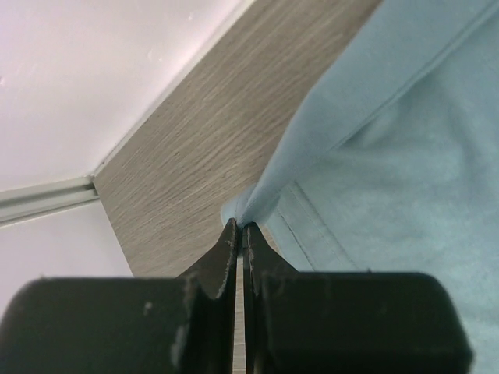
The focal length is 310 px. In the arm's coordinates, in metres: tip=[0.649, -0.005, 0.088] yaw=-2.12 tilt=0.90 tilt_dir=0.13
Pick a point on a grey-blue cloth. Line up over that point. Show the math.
Grey-blue cloth: pixel (380, 178)
Where the gripper would land: (311, 197)
Offset right in the image: about 0.044 m
Offset up in the image: about 0.019 m
Image right, in the arm's axes = (cos(yaw), sin(yaw)) = (cos(-2.12), sin(-2.12)) = (-0.522, -0.853)
Image up, in the arm's axes = (-sin(yaw), cos(yaw)) = (0.853, -0.522)
Move = offset right * image right + offset up * image up = 0.044 * (-0.522, -0.853) + 0.019 * (0.853, -0.522) = (-0.007, -0.047) m
Target = tip + move = (0.649, -0.005) + (-0.007, -0.047) = (0.642, -0.052) m
Distance to move = sqrt((-0.007)^2 + (-0.047)^2) = 0.048 m
Lined up before moving (within 0.02 m)? 0.048 >= 0.02, so no
